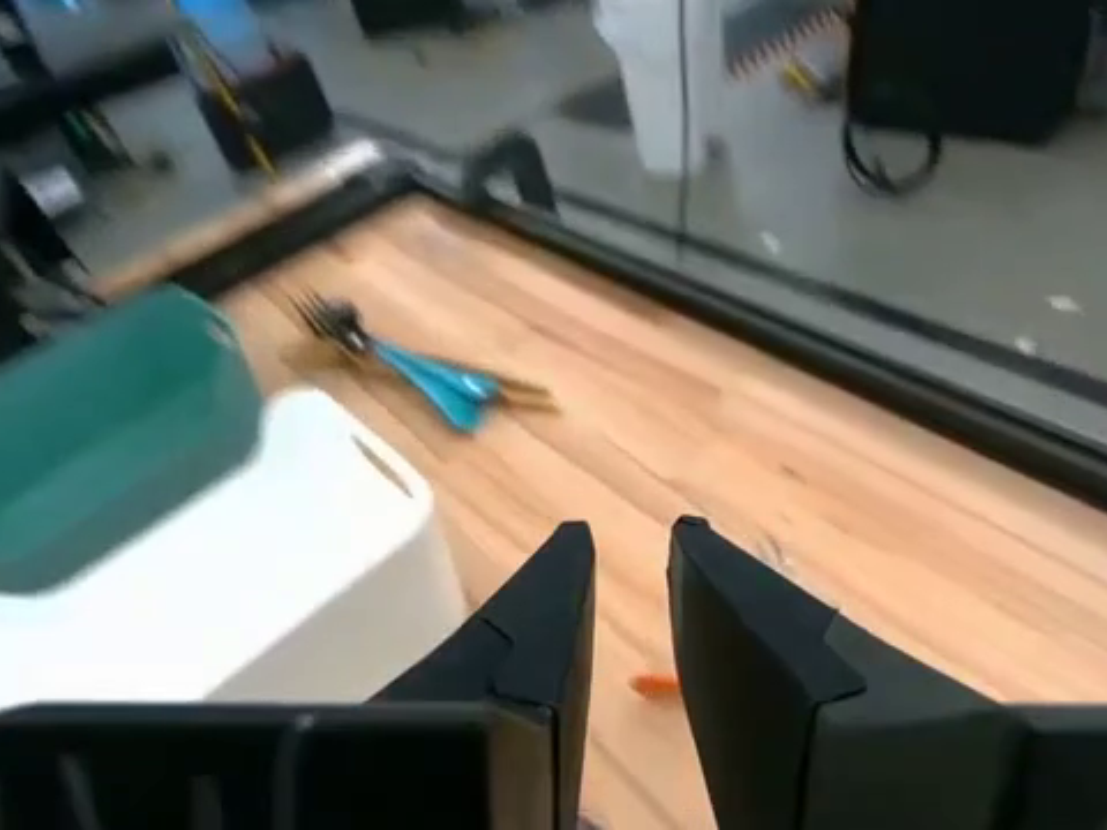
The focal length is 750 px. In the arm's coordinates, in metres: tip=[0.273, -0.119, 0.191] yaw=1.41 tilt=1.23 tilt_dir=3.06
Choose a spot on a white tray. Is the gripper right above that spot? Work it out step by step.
White tray: pixel (181, 575)
Going straight down, the gripper lands: below the image
Error right in the image ≈ -0.243 m
Error up in the image ≈ 0.155 m
Image right, in the arm's axes = (cos(yaw), sin(yaw)) = (cos(1.41), sin(1.41)) = (0.160, 0.987)
Image up, in the arm's axes = (-sin(yaw), cos(yaw)) = (-0.987, 0.160)
Move = error right * image right + error up * image up = -0.243 * (0.160, 0.987) + 0.155 * (-0.987, 0.160) = (-0.192, -0.215) m
New position = tip + move = (0.273, -0.119) + (-0.192, -0.215) = (0.081, -0.334) m
Length of the move = sqrt((-0.192)^2 + (-0.215)^2) = 0.288 m
Lined up (within 0.02 m)? 0.288 >= 0.02, so no
